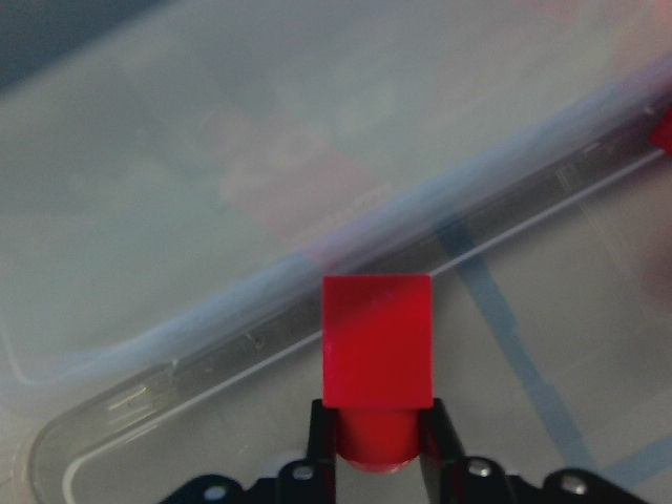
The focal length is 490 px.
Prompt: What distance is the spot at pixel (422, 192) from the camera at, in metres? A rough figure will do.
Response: 0.18m

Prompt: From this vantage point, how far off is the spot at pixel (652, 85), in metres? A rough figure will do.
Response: 0.17m

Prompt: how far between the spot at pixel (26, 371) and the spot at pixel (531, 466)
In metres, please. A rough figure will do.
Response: 0.19m

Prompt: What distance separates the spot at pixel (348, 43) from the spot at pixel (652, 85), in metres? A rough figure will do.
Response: 0.11m

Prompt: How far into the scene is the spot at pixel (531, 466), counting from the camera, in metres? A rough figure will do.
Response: 0.17m

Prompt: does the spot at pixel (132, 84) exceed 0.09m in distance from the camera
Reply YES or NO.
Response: YES

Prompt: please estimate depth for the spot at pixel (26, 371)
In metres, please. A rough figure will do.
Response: 0.18m

